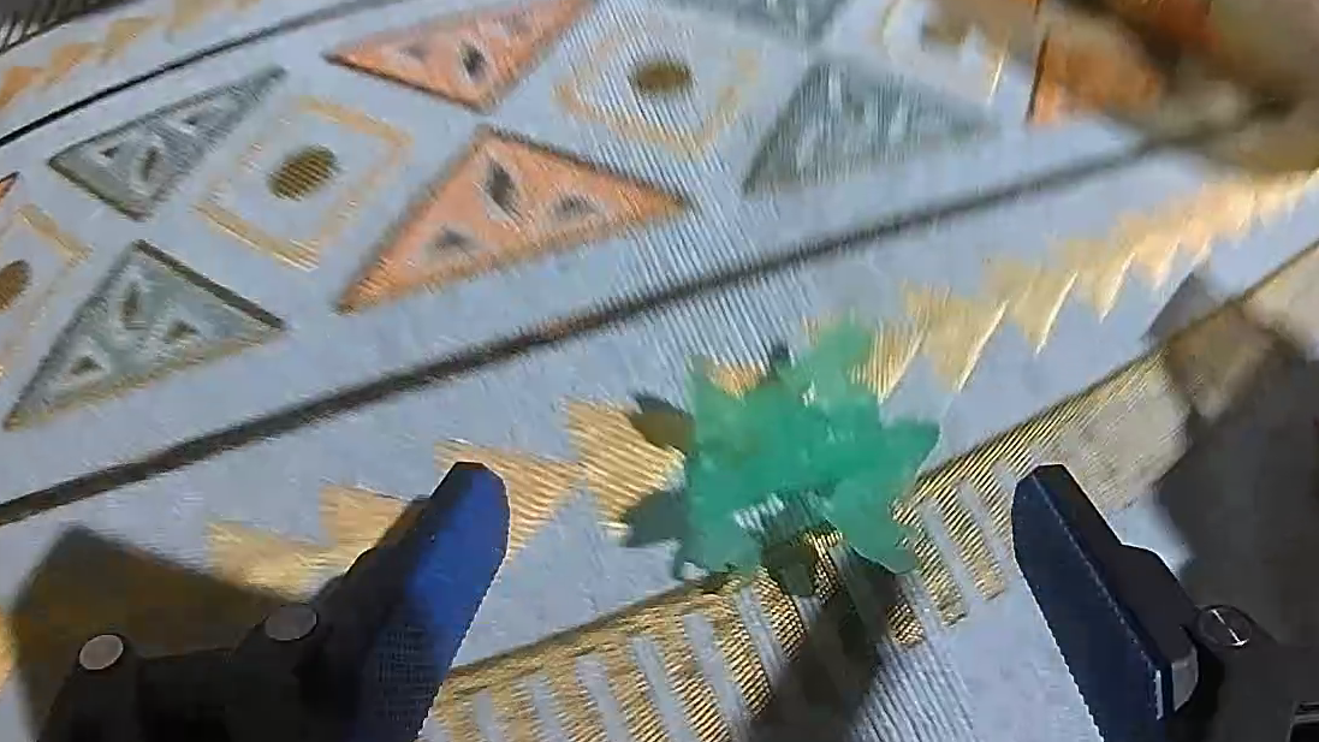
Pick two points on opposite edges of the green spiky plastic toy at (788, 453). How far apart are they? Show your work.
Physical span: about 4.9 cm
Endpoints: (683, 446), (925, 463)
Span in the image = sqrt((925 - 683)^2 + (463 - 446)^2) = 243 px
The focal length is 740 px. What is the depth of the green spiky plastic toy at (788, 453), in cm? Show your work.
Distance = focal length * physical span / span in the image = 740 * 4.9 / 243 = 14.9 cm
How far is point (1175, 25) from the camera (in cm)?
22.2
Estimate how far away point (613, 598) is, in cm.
12.1
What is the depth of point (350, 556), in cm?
11.4
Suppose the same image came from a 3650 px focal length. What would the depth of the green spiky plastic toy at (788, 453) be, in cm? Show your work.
Distance = focal length * physical span / span in the image = 3650 * 4.9 / 243 = 73.6 cm
